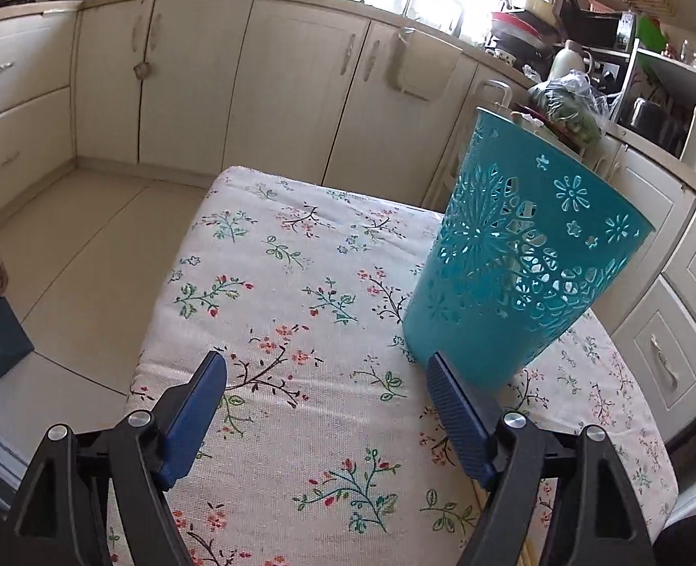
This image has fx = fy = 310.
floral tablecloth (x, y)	(307, 299)
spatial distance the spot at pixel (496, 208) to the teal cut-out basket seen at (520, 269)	1.2 inches
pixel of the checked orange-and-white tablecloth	No checked orange-and-white tablecloth in view
